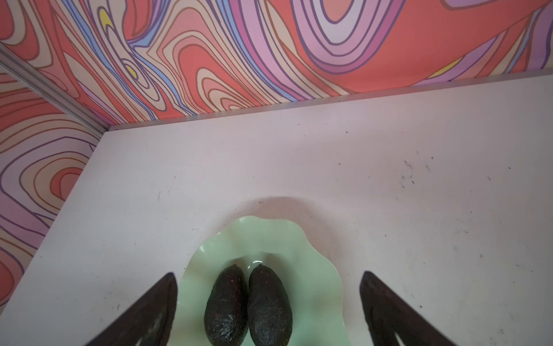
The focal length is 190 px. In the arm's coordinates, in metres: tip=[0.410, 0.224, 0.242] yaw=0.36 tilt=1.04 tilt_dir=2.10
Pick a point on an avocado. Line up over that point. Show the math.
Avocado: at (269, 310)
Going straight down, the gripper lands at: (305, 293)
Offset right in the image ≈ -0.041 m
Offset up in the image ≈ -0.018 m
Image right, in the arm's axes = (cos(yaw), sin(yaw)) = (cos(0.36), sin(0.36)) = (0.936, 0.352)
Image up, in the arm's axes = (-sin(yaw), cos(yaw)) = (-0.352, 0.936)
Move = offset right × image right + offset up × image up = -0.041 × (0.936, 0.352) + (-0.018) × (-0.352, 0.936) = (-0.032, -0.031) m
Target = tip + move = (0.410, 0.224) + (-0.032, -0.031) = (0.378, 0.193) m
Length of the move = √((-0.032)² + (-0.031)²) = 0.045 m
Already lined up (within 0.02 m)? 0.045 ≥ 0.02, so no
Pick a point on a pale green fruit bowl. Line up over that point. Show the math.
Pale green fruit bowl: at (256, 240)
Going straight down, the gripper lands at: (305, 293)
Offset right in the image ≈ -0.064 m
Offset up in the image ≈ 0.065 m
Image right, in the arm's axes = (cos(yaw), sin(yaw)) = (cos(0.36), sin(0.36)) = (0.936, 0.352)
Image up, in the arm's axes = (-sin(yaw), cos(yaw)) = (-0.352, 0.936)
Move = offset right × image right + offset up × image up = -0.064 × (0.936, 0.352) + 0.065 × (-0.352, 0.936) = (-0.083, 0.038) m
Target = tip + move = (0.410, 0.224) + (-0.083, 0.038) = (0.327, 0.262) m
Length of the move = √((-0.083)² + 0.038²) = 0.091 m
Already lined up (within 0.02 m)? 0.091 ≥ 0.02, so no
